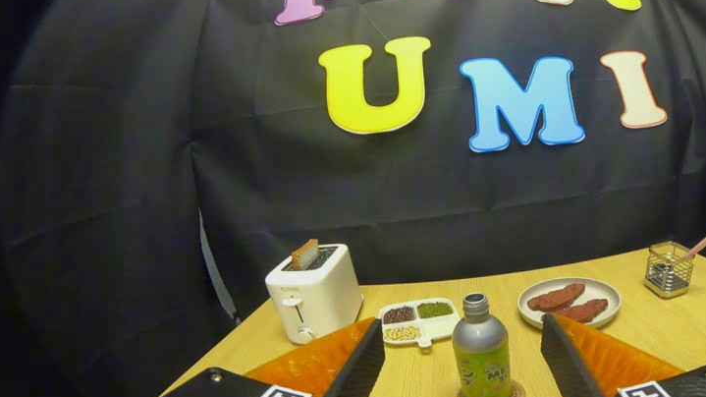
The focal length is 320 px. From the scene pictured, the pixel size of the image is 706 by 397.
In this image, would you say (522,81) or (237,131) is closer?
(522,81)

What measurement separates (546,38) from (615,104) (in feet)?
1.006

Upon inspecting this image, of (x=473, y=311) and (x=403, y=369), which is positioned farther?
(x=403, y=369)

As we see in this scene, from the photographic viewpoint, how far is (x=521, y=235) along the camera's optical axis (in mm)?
768

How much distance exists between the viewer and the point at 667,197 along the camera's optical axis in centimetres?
62.7

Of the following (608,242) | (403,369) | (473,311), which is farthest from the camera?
(608,242)

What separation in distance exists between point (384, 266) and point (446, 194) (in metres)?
0.284

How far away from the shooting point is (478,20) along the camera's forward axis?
739 millimetres

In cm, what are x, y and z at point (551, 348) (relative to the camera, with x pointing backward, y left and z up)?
(-10.7, -8.0, -7.8)

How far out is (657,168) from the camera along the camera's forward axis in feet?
2.060

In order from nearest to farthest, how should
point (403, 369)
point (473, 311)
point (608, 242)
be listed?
point (473, 311), point (403, 369), point (608, 242)

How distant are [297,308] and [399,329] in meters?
0.190

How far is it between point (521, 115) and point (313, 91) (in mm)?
580

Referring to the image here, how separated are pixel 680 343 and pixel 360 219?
0.788 metres

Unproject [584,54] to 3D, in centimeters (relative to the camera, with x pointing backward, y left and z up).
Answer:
(-66.8, -63.0, 50.1)

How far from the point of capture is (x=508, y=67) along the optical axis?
2.421 feet

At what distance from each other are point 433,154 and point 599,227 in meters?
0.539

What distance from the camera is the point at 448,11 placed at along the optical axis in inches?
29.79

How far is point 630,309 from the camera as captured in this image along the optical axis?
0.376 m

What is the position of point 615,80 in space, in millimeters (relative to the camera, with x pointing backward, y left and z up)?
(-645, -726, 416)

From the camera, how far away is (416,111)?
81.0cm

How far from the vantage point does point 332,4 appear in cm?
82.9

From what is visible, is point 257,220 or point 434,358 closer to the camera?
point 434,358
